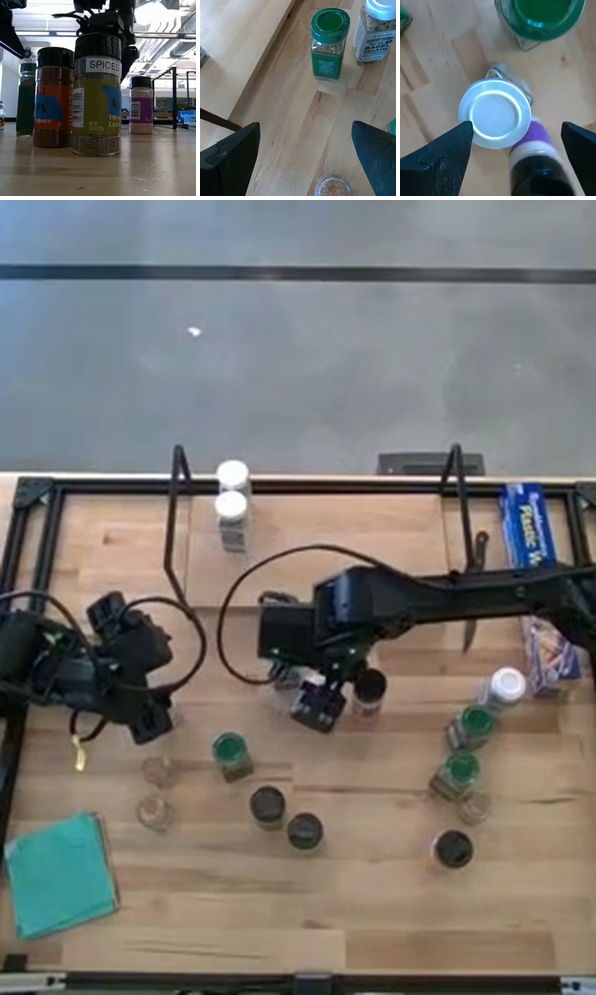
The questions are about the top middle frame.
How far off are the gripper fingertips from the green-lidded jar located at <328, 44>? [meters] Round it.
Approx. 0.13 metres
